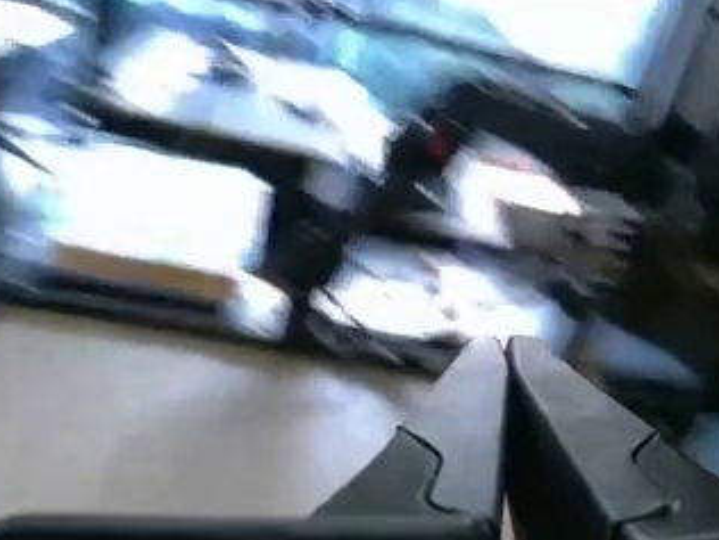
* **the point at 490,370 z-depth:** 0.092 m
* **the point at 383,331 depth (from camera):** 0.986 m
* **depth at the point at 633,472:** 0.065 m
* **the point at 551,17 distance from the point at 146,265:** 2.800 m
